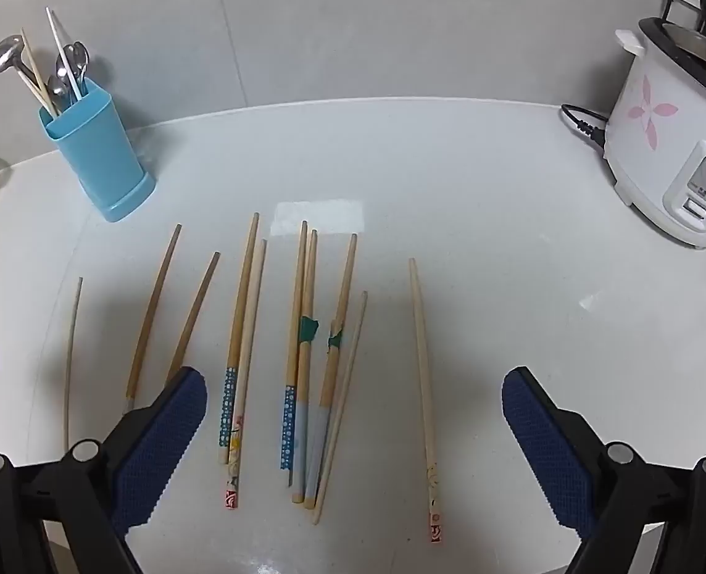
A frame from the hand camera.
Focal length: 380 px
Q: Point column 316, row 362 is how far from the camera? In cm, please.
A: 30.0 centimeters.
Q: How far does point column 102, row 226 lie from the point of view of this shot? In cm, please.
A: 38.5 centimeters.
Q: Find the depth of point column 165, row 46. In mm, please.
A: 372 millimeters.
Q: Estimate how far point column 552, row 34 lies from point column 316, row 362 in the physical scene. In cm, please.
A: 48.9 centimeters.
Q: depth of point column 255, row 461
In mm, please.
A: 261 millimeters.
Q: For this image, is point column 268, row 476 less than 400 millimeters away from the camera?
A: Yes.
